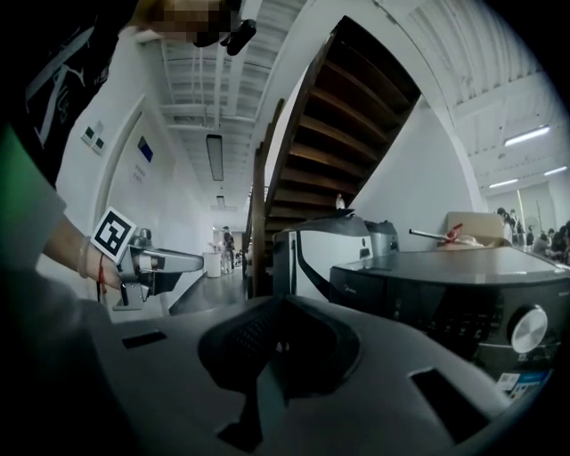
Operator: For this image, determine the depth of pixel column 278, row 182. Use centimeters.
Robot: Approximately 140.6 cm.
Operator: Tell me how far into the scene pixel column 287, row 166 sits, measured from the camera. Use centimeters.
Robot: I'd say 141.2 cm.
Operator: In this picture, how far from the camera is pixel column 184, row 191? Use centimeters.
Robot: Approximately 206.9 cm.
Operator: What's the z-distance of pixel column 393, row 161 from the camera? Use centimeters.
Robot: Depth: 133.1 cm.
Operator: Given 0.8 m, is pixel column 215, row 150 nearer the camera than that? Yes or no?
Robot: no
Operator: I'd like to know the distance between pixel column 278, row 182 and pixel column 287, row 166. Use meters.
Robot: ~0.213 m
